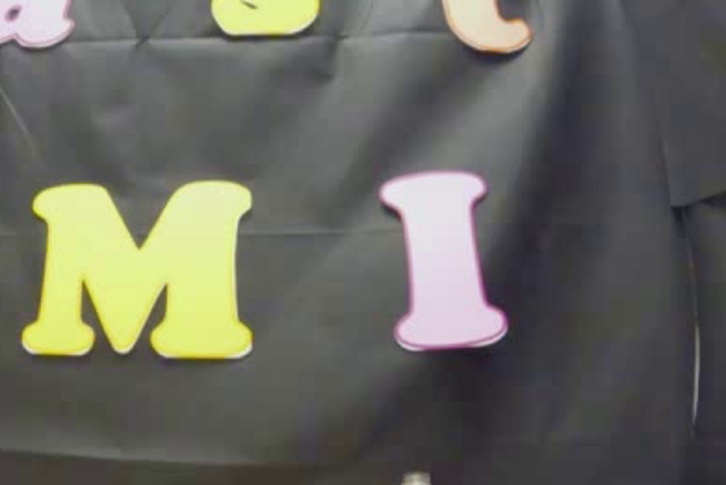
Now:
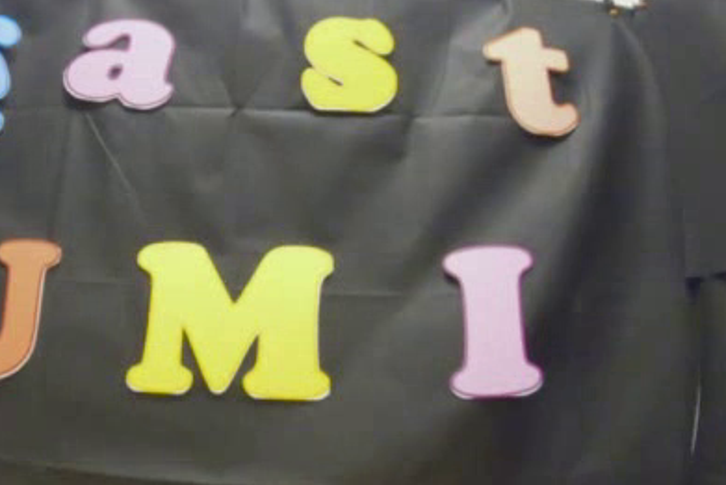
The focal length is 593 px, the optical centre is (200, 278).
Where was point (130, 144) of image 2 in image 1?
[28, 85]
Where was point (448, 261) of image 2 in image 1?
[386, 191]
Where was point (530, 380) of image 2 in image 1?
[491, 326]
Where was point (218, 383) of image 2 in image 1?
[123, 341]
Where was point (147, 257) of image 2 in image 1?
[43, 203]
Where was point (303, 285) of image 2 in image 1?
[217, 224]
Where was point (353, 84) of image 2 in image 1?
[269, 6]
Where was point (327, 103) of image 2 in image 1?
[241, 27]
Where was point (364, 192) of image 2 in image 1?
[286, 120]
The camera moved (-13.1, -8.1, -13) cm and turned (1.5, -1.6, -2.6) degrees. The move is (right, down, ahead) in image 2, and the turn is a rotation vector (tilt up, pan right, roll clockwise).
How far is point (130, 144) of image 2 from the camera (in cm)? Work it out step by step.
Same point in image 1: (28, 85)
Lens distortion: too large to triangulate
Depth ≈ 114.5 cm
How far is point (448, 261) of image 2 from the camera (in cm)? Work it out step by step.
Same point in image 1: (386, 191)
Lens distortion: too large to triangulate
Depth ≈ 101.0 cm
